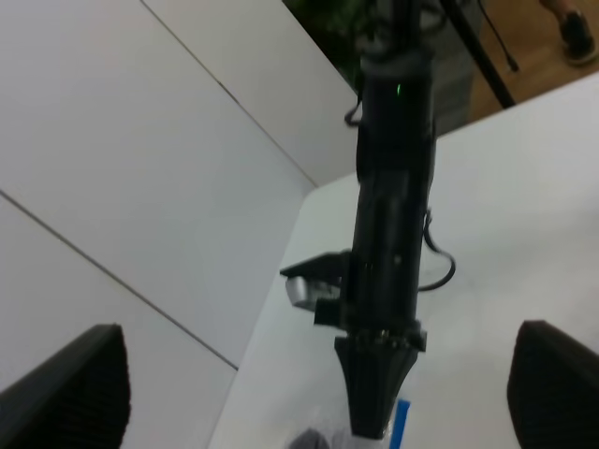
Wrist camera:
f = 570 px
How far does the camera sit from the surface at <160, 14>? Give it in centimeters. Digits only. 82.5
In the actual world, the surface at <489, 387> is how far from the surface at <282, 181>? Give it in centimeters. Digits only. 54.9
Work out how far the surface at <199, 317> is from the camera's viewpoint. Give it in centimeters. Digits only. 75.3
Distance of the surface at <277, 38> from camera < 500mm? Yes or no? no
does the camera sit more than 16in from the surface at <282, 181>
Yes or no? yes
